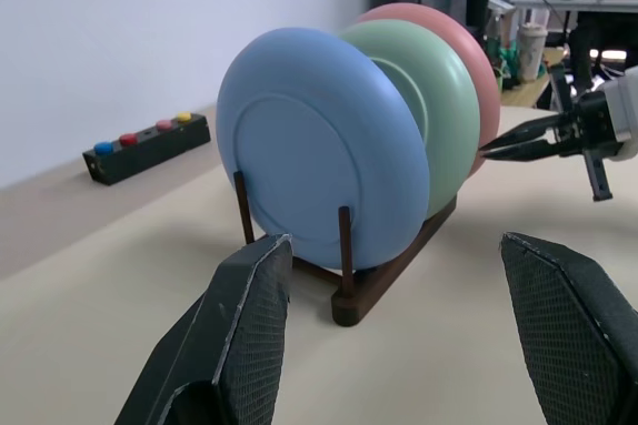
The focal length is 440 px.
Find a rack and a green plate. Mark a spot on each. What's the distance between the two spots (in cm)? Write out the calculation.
Rack: at (361, 289), depth ~ 30.8 cm
Green plate: at (428, 74), depth ~ 29.6 cm
Difference in the image plane ~ 15.4 cm
Depth difference = 30.8 - 29.6 = 1.2 cm
Total distance = sqrt(difference in the image plane**2 + depth difference**2) = sqrt(15.4**2 + 1.2**2) = 15.4 cm
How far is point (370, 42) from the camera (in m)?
0.311
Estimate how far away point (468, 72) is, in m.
0.322
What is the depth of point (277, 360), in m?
0.083
